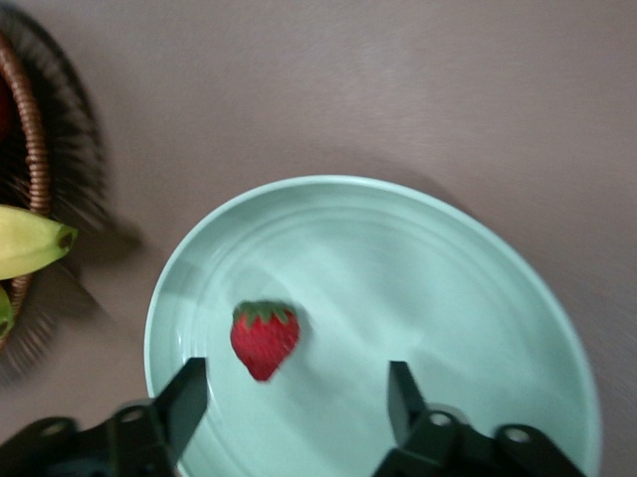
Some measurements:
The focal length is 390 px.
### Before approaching the plate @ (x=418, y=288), how far must I move horizontally and vertically to be lined up? [m] Use a full sentence.
The alignment correction needed for the plate in the tool frame is 0.053 metres right and 0.042 metres up.

### left/right + up/down from the gripper's centerline to the banana
[m] Use a full sentence.
To aim the arm at the banana, jog it 0.115 metres left and 0.062 metres up.

### In the approach direction, what's the distance between the fingertips and the plate? [m] Use a full sentence.
Moving straight along its axis, the tool tip reaches the level of the plate after 0.008 metres.

### Looking down the gripper's axis, how far ahead of the tips is the banana? [m] Use a full sentence.
Looking down the gripper's axis, the fingertips are behind the banana by 0.005 metres.

